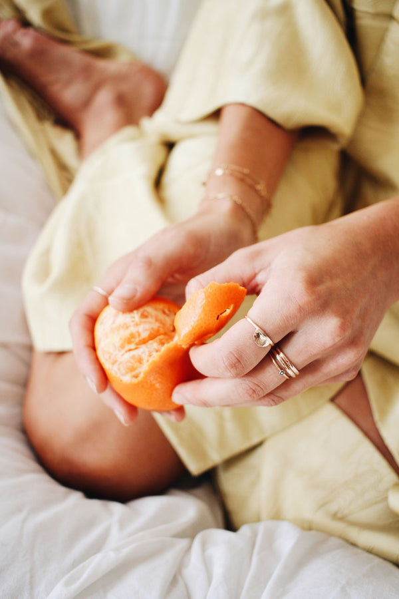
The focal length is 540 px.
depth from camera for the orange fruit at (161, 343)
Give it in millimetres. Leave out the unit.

306

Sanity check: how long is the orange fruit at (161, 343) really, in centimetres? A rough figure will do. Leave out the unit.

9

